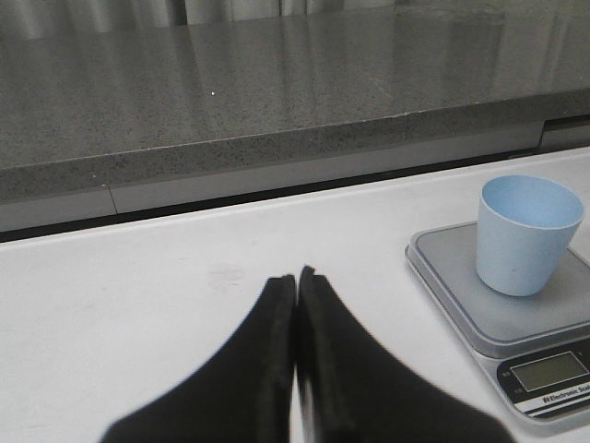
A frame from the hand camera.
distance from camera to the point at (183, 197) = 57.1 cm
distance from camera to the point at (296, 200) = 58.8 cm
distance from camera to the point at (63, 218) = 55.0 cm
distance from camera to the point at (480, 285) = 39.7 cm
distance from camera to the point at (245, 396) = 6.5 cm
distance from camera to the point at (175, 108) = 61.5 cm
